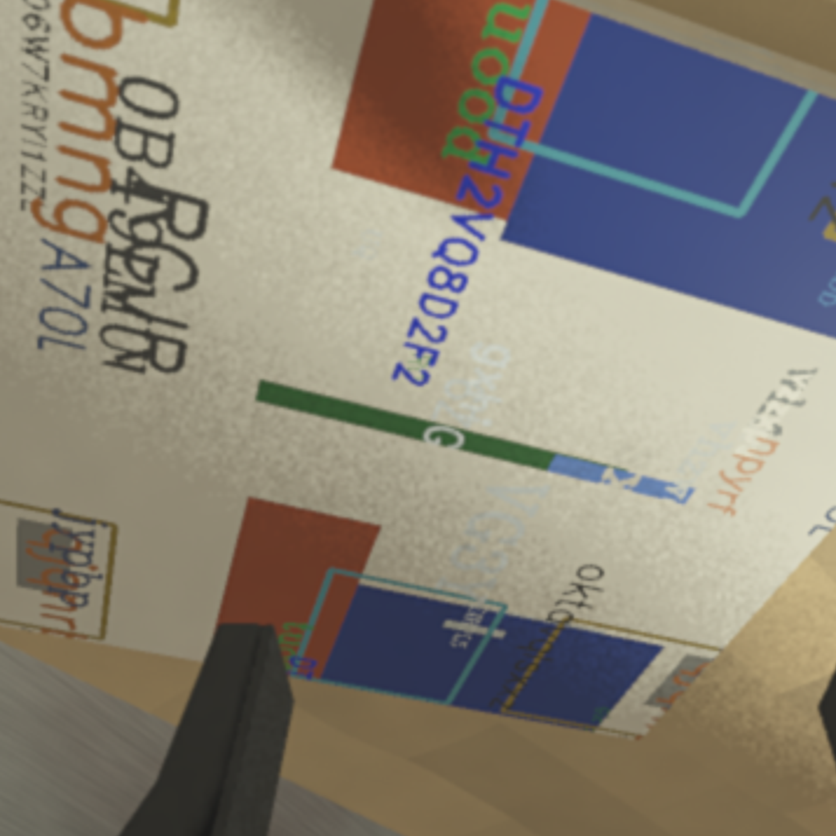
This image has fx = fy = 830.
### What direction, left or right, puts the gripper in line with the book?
Left

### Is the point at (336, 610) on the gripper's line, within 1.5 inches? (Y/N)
N

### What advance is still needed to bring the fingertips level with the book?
1.5 inches

